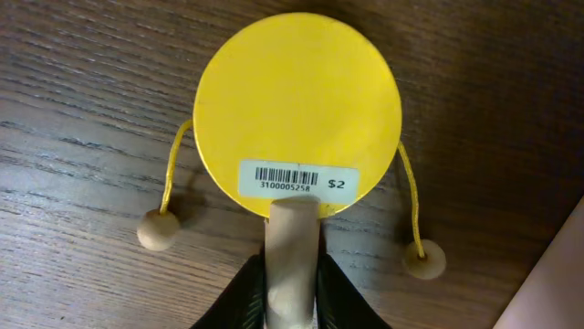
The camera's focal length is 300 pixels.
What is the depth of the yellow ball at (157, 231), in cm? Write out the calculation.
Physical size ≈ 1.1 cm
Endpoints: (150, 249), (164, 214)
Size in pixels = sqrt((164 - 150)^2 + (249 - 214)^2) = 38 px
Distance from the camera = focal length * physical size / size in pixels = 300 * 1.1 / 38 = 8.7 cm
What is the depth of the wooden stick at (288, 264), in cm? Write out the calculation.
Physical size ≈ 1.4 cm
Endpoints: (265, 264), (316, 264)
Size in pixels = 316 - 265 = 51 px
Distance from the camera = focal length * physical size / size in pixels = 300 * 1.4 / 51 = 8.2 cm
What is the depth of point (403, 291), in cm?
10.1
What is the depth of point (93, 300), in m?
0.10
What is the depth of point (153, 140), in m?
0.08
